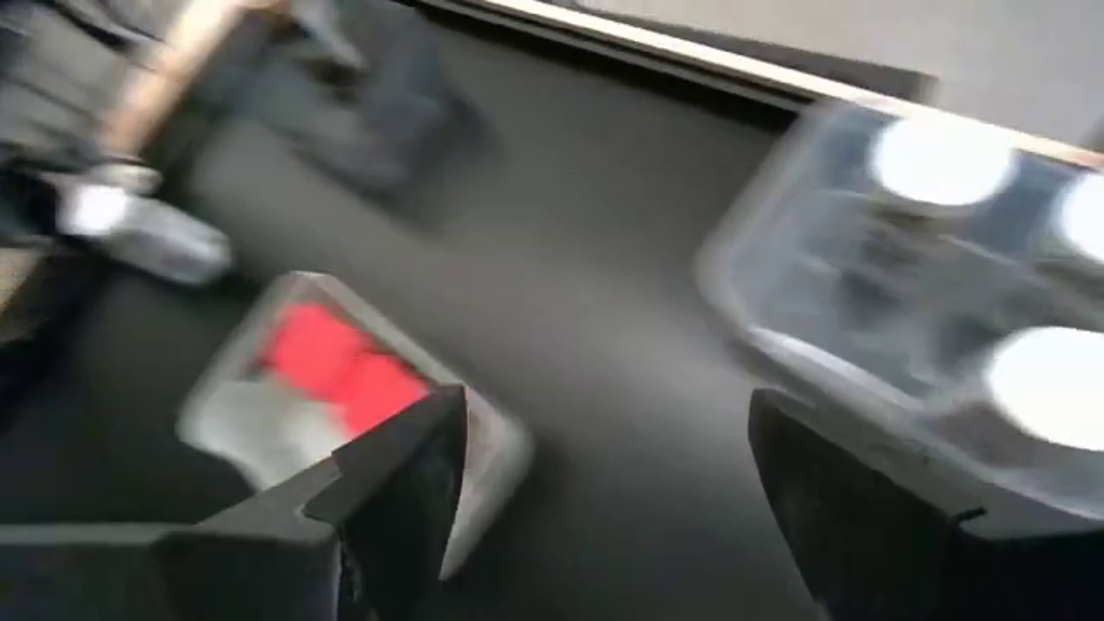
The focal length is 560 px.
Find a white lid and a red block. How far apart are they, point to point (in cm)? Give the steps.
White lid: pixel (1044, 371), depth ≈ 20.5 cm
Red block: pixel (316, 345), depth ≈ 35.5 cm
Difference in the image plane ≈ 33.3 cm
Depth difference = 35.5 − 20.5 = 15.0 cm
Total distance = √(difference in the image plane² + depth difference²) = √(33.3² + 15.0²) = 36.5 cm
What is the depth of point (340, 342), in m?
0.35
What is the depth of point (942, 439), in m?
0.27
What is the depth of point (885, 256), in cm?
29.8
